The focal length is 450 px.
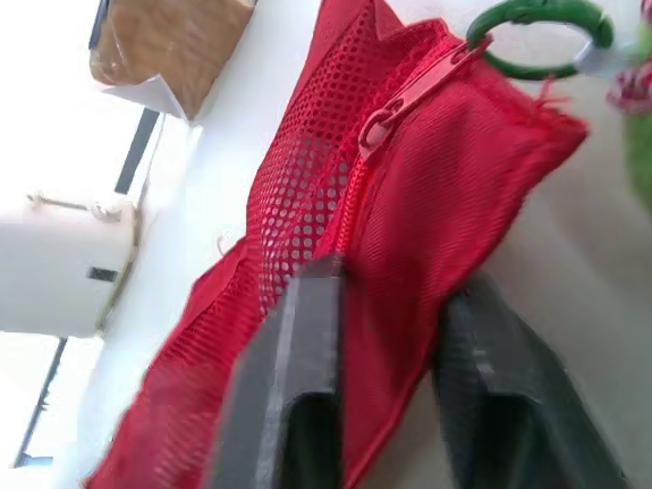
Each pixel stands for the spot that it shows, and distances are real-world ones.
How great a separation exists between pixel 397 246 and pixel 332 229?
1.22 inches

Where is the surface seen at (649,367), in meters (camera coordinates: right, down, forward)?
(0.056, 0.021, 0.074)

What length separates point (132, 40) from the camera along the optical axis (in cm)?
45.1

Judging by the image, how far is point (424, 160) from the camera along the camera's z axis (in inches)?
3.33

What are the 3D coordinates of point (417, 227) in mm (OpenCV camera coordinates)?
(18, -3, 84)

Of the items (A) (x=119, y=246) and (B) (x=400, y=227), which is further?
(A) (x=119, y=246)

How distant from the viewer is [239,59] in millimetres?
424

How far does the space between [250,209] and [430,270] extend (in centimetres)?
9.4

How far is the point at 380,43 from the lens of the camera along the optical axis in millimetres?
135

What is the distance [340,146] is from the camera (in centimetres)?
13.2

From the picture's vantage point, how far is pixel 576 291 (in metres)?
0.083

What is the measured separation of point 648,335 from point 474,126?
1.87 inches

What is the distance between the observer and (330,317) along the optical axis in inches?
2.62

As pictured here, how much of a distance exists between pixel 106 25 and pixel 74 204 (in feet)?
0.832

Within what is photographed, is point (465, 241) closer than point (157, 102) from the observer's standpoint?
Yes

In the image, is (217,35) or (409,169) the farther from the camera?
(217,35)

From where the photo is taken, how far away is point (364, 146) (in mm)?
108

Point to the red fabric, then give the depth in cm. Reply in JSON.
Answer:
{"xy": [343, 196], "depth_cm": 11.7}
